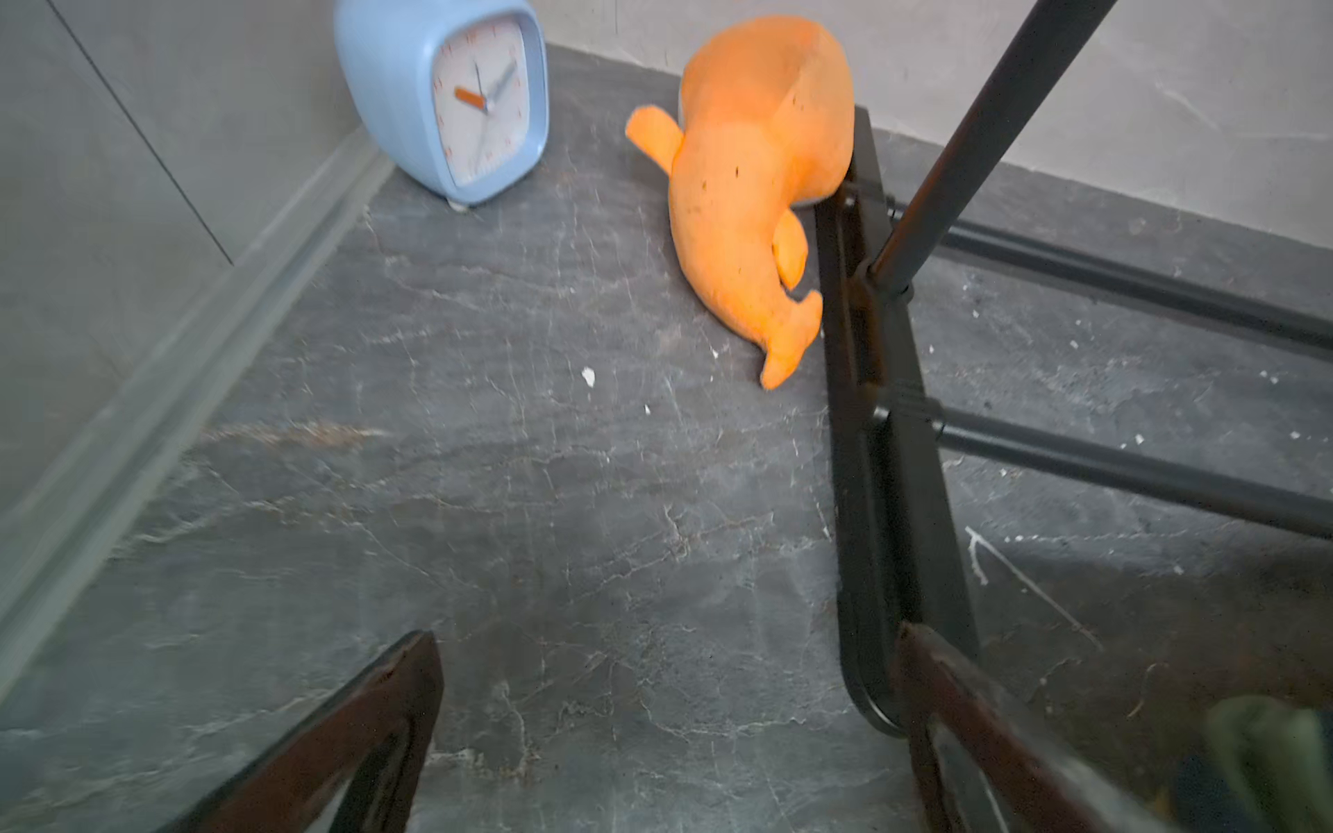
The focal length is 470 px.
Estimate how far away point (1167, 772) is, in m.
0.183
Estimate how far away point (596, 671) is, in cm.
16.6
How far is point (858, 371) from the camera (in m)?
0.227
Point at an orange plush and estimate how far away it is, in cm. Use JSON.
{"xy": [761, 151], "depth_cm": 25.1}
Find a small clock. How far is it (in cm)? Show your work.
Position in the image: (441, 62)
Edge pixels: (355, 102), (548, 102)
Size in pixels = 548 - 355 = 193 px
Actual size ≈ 10.2 cm
Depth = focal length · actual size / size in pixels = 470 · 10.2 / 193 = 24.8 cm
